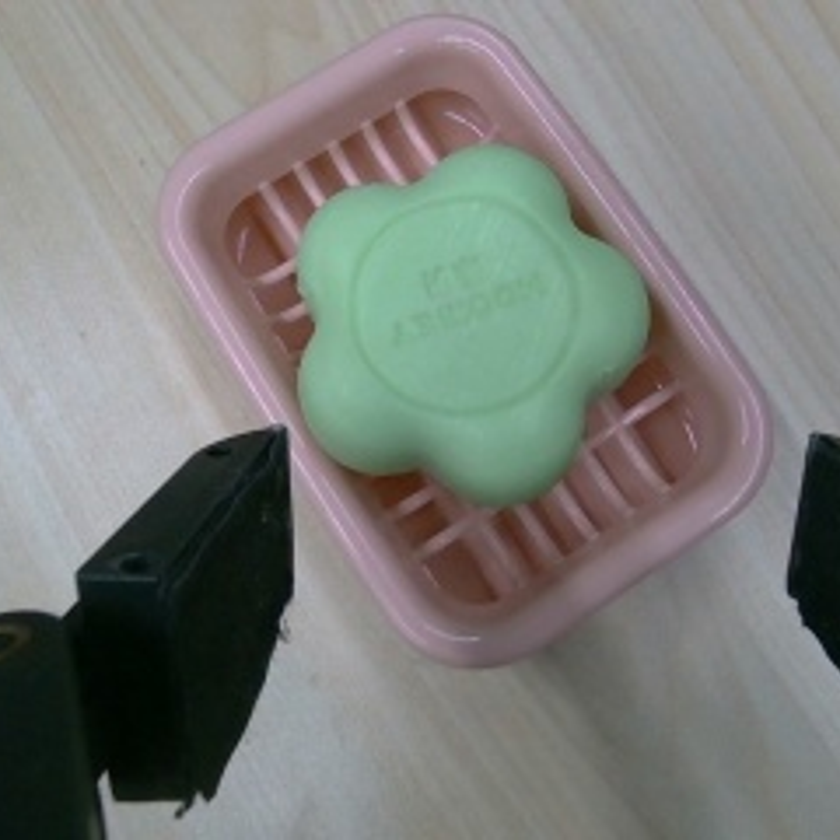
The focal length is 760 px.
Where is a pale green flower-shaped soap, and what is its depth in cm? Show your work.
Pixel: (477, 306)
Edges: (297, 272), (635, 362)
Span in pixels = √((635 - 297)² + (362 - 272)²) = 350 px
Real span ≈ 6.2 cm
Distance = focal length × real span / span in pixels = 760 × 6.2 / 350 = 13.5 cm
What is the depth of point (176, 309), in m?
0.185
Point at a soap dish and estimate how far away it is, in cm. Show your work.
Pixel: (488, 579)
Edges: (299, 89), (629, 584)
Span in pixels = √((629 - 299)² + (584 - 89)²) = 595 px
Real span ≈ 12.0 cm
Distance = focal length × real span / span in pixels = 760 × 12.0 / 595 = 15.3 cm
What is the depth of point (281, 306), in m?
0.157
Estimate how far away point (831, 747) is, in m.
0.169
